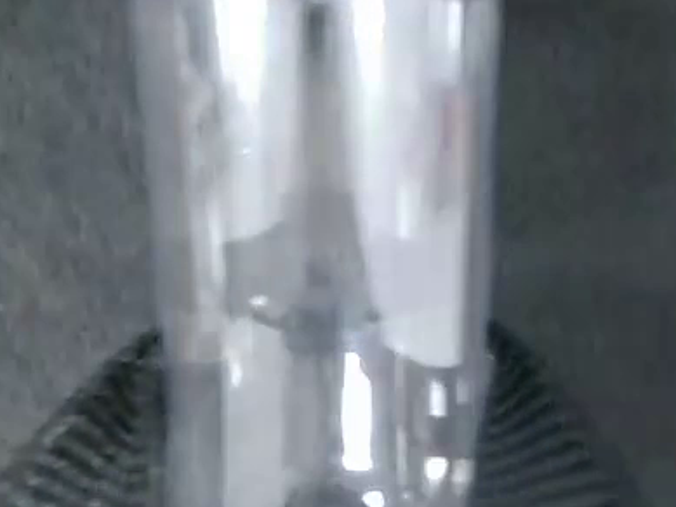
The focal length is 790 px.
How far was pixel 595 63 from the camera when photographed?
0.425ft

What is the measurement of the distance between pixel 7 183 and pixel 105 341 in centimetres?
3.4

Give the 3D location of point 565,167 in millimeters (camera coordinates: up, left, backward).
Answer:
(15, -39, -136)

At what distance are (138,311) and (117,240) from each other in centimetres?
1.4

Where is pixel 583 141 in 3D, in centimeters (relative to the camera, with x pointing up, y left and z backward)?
(1.9, -4.2, -13.4)

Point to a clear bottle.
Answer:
[315, 179]

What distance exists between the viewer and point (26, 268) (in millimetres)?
147

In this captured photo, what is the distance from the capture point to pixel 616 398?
0.498ft

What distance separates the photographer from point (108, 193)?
141 mm

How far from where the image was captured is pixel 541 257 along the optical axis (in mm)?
142

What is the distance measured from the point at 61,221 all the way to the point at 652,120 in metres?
0.105

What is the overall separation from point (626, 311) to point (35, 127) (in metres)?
0.111

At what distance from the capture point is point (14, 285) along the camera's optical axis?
0.148 meters

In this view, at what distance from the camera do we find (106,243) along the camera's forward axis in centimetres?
14.4

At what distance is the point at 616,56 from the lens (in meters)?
0.129
